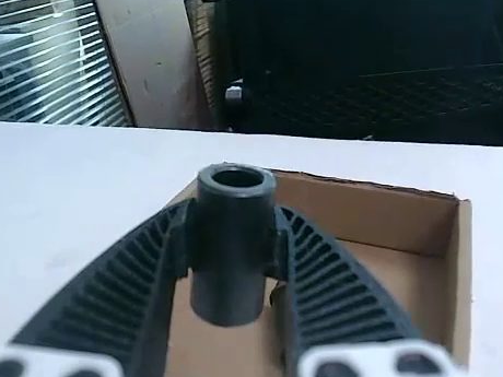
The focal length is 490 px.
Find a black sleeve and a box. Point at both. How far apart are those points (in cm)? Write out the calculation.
Black sleeve: pixel (234, 259), depth ≈ 11.9 cm
Box: pixel (384, 212), depth ≈ 28.1 cm
Offset across the image ≈ 8.3 cm
Depth offset = 28.1 − 11.9 = 16.2 cm
Straight-line distance = √(offset across the image² + depth offset²) = √(8.3² + 16.2²) = 18.2 cm
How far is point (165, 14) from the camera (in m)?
1.30
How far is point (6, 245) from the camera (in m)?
0.34
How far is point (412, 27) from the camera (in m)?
0.68
